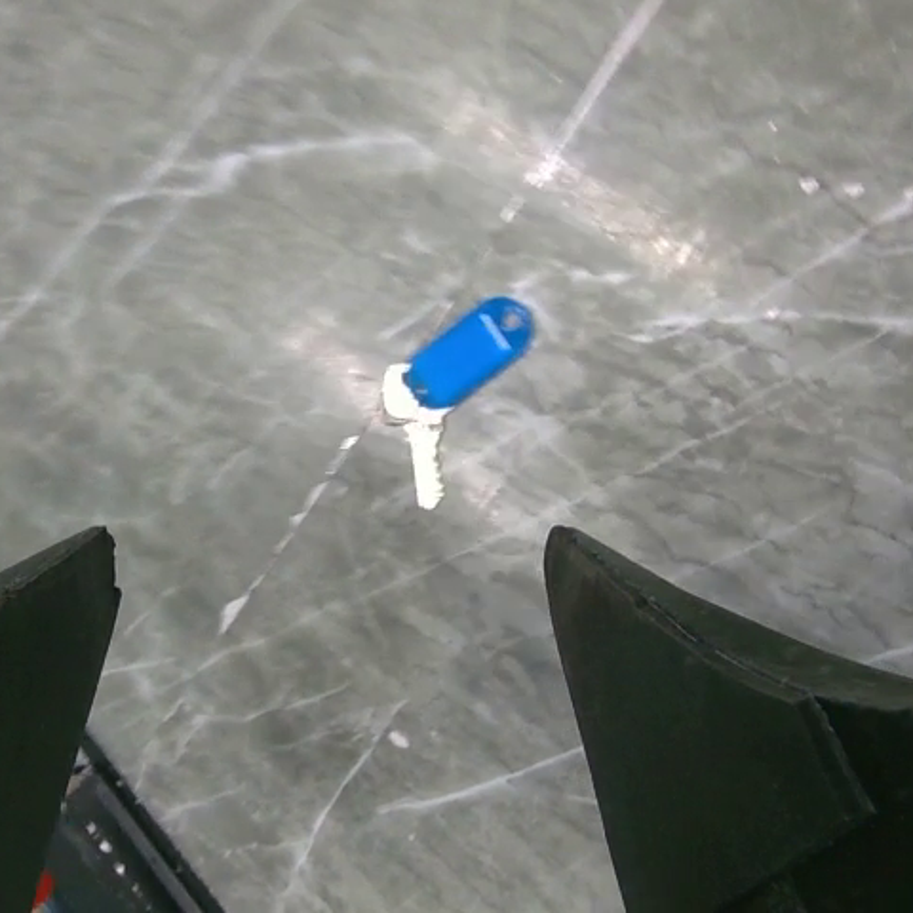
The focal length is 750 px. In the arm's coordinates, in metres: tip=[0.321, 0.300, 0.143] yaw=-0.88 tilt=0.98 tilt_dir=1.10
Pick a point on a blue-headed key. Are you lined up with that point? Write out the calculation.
Blue-headed key: at (485, 341)
Going straight down, the gripper lands at: (524, 505)
Offset right in the image ~ -0.010 m
Offset up in the image ~ 0.055 m
Image right, in the arm's axes = (cos(yaw), sin(yaw)) = (cos(-0.88), sin(-0.88)) = (0.637, -0.771)
Image up, in the arm's axes = (-sin(yaw), cos(yaw)) = (0.771, 0.637)
Move = offset right * image right + offset up * image up = -0.010 * (0.637, -0.771) + 0.055 * (0.771, 0.637) = (0.036, 0.043) m
New position = tip + move = (0.321, 0.300) + (0.036, 0.043) = (0.357, 0.343) m
Length of the move = sqrt(0.036**2 + 0.043**2) = 0.056 m
Lined up (within 0.02 m)? 0.056 >= 0.02, so no
